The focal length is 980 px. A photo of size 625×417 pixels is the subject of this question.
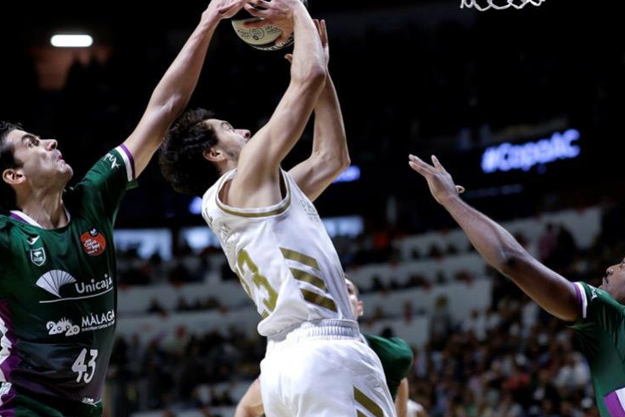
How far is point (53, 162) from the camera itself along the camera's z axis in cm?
459

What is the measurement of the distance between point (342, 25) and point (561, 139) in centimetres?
731

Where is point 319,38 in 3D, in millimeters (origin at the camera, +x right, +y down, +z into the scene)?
(31, -777, 4479)

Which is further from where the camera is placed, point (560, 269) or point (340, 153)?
point (560, 269)

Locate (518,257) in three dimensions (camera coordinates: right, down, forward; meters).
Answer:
(0.82, 0.20, 3.90)

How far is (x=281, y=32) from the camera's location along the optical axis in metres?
4.70

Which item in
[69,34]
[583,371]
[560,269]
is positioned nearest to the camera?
[583,371]

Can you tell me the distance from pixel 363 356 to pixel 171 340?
49.6ft

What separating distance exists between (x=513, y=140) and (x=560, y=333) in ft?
19.8

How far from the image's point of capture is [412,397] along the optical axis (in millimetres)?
14653

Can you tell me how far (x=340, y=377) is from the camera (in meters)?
3.84

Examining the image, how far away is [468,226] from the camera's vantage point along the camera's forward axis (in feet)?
13.2

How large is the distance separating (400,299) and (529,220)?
3.15 metres

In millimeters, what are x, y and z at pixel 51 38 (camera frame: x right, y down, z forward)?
(-6262, -4076, 23499)

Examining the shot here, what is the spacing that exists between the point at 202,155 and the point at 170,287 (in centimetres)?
1607

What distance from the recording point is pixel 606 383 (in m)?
4.20

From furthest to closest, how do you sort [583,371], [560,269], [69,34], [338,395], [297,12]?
1. [69,34]
2. [560,269]
3. [583,371]
4. [297,12]
5. [338,395]

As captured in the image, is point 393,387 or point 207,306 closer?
point 393,387

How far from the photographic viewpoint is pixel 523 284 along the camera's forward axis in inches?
156

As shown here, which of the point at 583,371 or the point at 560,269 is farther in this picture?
the point at 560,269

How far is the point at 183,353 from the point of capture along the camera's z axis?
18.1 metres

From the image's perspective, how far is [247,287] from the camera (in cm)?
426

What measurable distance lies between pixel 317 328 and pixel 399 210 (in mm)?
19587
